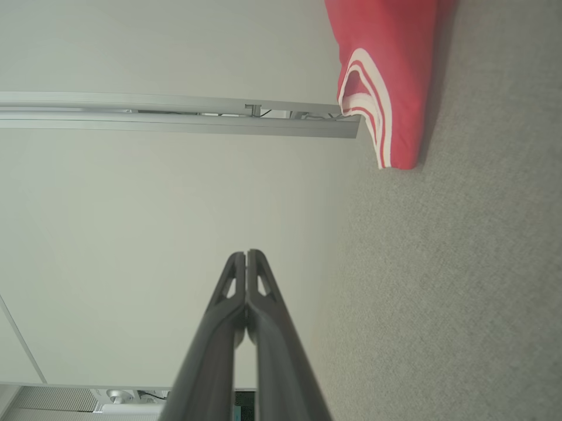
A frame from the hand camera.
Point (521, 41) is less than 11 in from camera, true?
yes
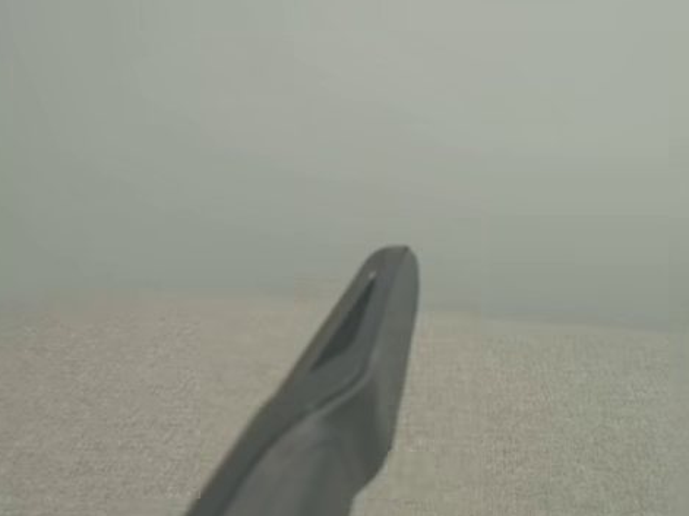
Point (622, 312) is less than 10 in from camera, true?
no
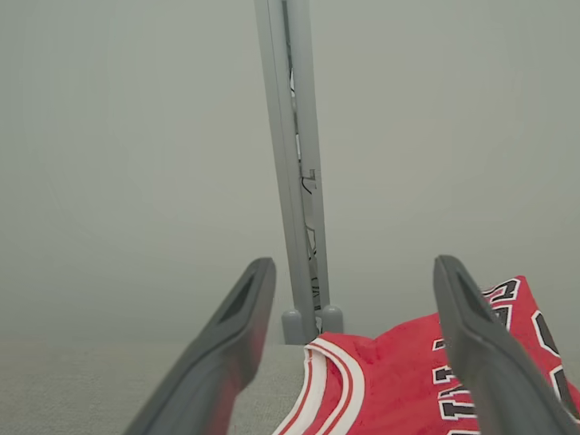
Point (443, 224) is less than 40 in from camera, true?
yes
